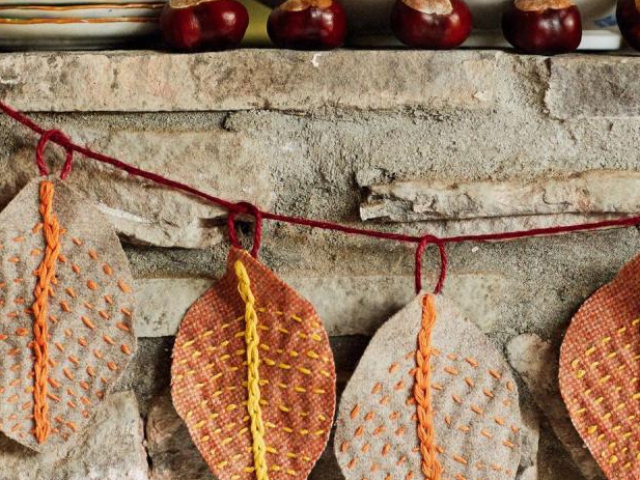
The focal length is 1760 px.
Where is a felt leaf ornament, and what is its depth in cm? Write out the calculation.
Location: (43, 315)
Edges: (32, 448), (55, 182)
Size in pixels = sqrt((55 - 32)^2 + (448 - 182)^2) = 267 px
True size: about 10.5 cm
Distance = focal length * true size / size in pixels = 1760 * 10.5 / 267 = 69.2 cm
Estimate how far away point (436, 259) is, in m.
0.704
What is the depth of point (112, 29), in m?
0.719
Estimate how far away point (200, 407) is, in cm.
69.4
